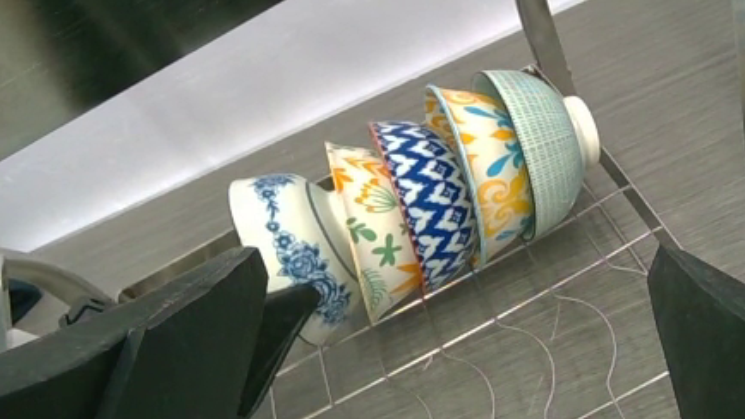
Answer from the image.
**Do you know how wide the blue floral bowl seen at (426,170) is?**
3.9 cm

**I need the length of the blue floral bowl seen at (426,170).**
9.4 cm

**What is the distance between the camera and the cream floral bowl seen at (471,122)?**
38.2 cm

